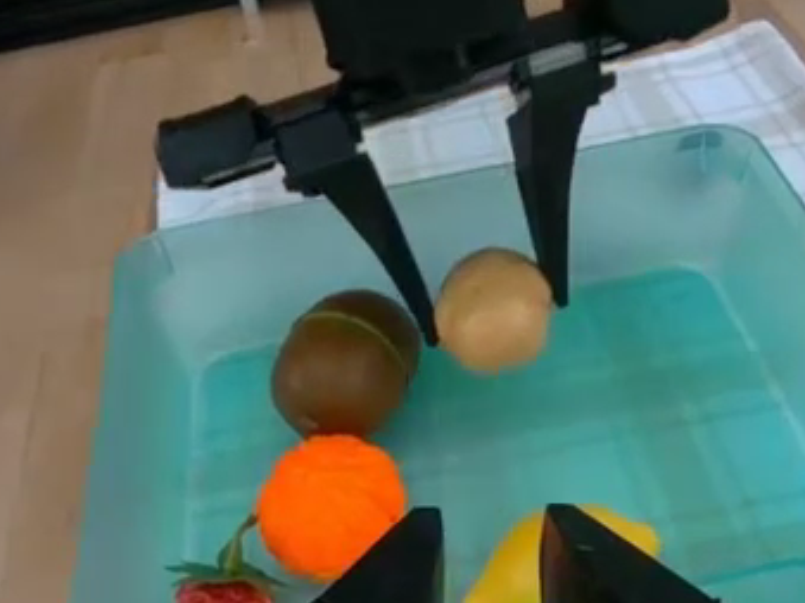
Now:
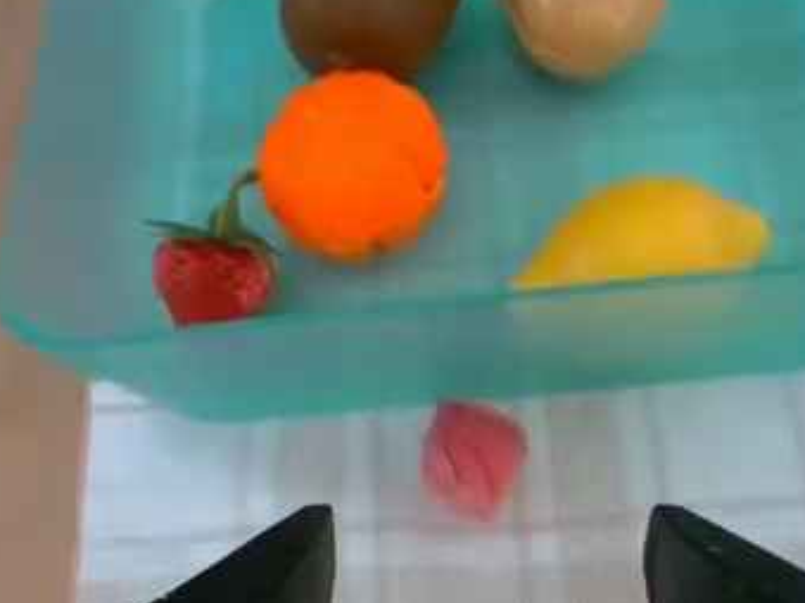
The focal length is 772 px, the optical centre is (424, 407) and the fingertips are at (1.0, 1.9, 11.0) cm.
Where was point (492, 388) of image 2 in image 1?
out of view
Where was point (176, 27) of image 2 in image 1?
[184, 386]
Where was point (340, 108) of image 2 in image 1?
[321, 467]
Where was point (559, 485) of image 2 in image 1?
out of view
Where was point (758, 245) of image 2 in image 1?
[655, 550]
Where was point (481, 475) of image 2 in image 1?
out of view
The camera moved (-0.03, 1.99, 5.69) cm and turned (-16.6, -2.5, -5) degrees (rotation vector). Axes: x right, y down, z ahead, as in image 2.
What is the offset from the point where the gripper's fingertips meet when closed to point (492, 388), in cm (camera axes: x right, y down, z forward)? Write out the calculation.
Match in image 1: out of view, so can't triangulate
Depth: about 19.7 cm
Right of the camera = (x - centre x) * depth / focal length = (492 - 424) * 19.7 / 772 = 1.7 cm
Down from the camera = (y - centre y) * depth / focal length = (388 - 407) * 19.7 / 772 = -0.5 cm
Offset = (right, down, depth) - fingertips = (1.7, -0.5, 19.7) - (1.0, 1.9, 11.0) = (0.7, -2.4, 8.7) cm
Would closing now pinch that exact spot? no
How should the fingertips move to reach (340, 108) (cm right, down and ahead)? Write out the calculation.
Match in image 1: (321, 467)
Lens distortion: small
With the camera's turn undone = (321, 467) rotated by (16.6, 2.5, 5) degrees = (358, 233)
Parallax in y = 233 - 108 = 125 px
Pixels from centre = 233 - 407 = -174 px
Depth = (focal length * move down - pixels from centre * move ahead) / parallax = (772 * 1.99 - (-174) * 5.69) / 125 = (1536.28 - (-990.06)) / 125 = 2526.34 / 125 = 20.2 cm
Right of the camera = (x - centre x) * depth / focal length = (340 - 424) * 20.2 / 772 = -2.2 cm
Down from the camera = (y - centre y) * depth / focal length = (108 - 407) * 20.2 / 772 = -7.8 cm
Offset = (right, down, depth) - fingertips = (-2.2, -7.8, 20.2) - (1.0, 1.9, 11.0) = (-3.2, -9.7, 9.2) cm
Would closing now pinch that exact spot? no
